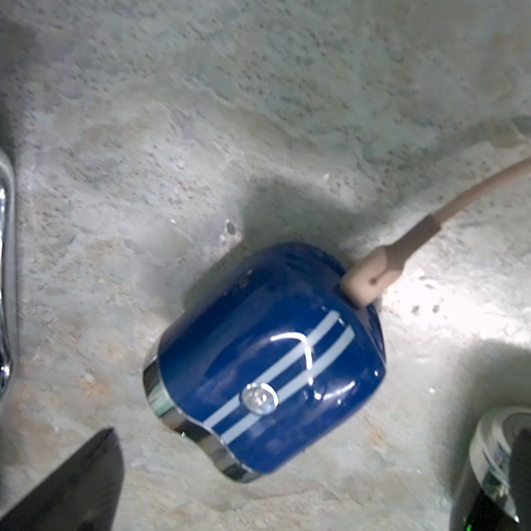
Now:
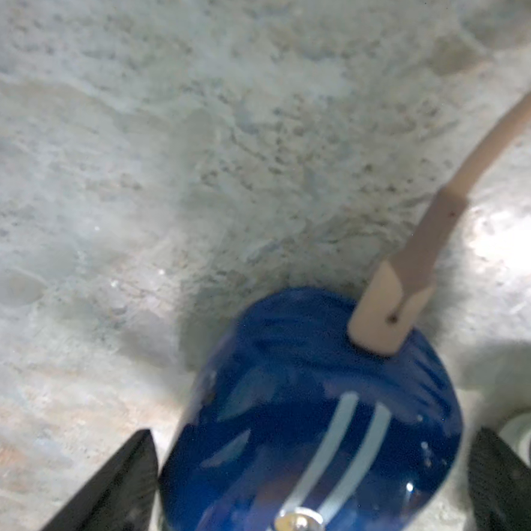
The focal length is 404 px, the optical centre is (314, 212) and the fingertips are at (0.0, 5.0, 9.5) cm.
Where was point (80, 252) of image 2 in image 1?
[227, 225]
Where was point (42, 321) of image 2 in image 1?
[177, 273]
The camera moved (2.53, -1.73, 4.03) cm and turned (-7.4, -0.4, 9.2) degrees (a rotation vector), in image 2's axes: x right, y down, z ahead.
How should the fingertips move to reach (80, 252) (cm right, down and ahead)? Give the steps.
In image 1: (227, 225)
Lens distortion: small
With the camera's turn undone = (227, 225) rotated by (7.4, 0.4, -9.2) degrees = (229, 187)
Disparity in x = 229 − 80 = 149 px
Pixels from centre = 229 − 314 = -85 px
Depth = (focal length × move right − pixels from centre × move ahead) ÷ disparity = (404 × 2.53 − (-85) × 4.03) ÷ 149 = (1022.12 − (-342.55)) ÷ 149 = 1364.67 ÷ 149 = 9.2 cm
Right of the camera = (x − centre x) × depth ÷ focal length = (80 − 314) × 9.2 ÷ 404 = -5.3 cm
Down from the camera = (y − centre y) × depth ÷ focal length = (252 − 212) × 9.2 ÷ 404 = 0.9 cm
From the fingertips = (right, down, depth) − fingertips = (-5.3, 0.9, 9.2) − (0.0, 5.0, 9.5) = (-5.3, -4.1, -0.3) cm
Between the fingers? no
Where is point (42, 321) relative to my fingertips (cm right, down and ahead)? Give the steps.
In image 1: (177, 273)
Lens distortion: small
With the camera's turn undone = (177, 273) rotated by (7.4, 0.4, -9.2) degrees = (189, 241)
Disparity in x = 189 − 42 = 147 px
Pixels from centre = 189 − 314 = -125 px
Depth = (focal length × move right − pixels from centre × move ahead) ÷ disparity = (404 × 2.53 − (-125) × 4.03) ÷ 147 = (1022.12 − (-503.75)) ÷ 147 = 1525.87 ÷ 147 = 10.4 cm
Right of the camera ≈ -7.1 cm
Down from the camera ≈ 2.6 cm
From the fingertips = (right, down, depth) − fingertips = (-7.1, 2.6, 10.4) − (0.0, 5.0, 9.5) = (-7.1, -2.4, 0.9) cm
Between the fingers? no
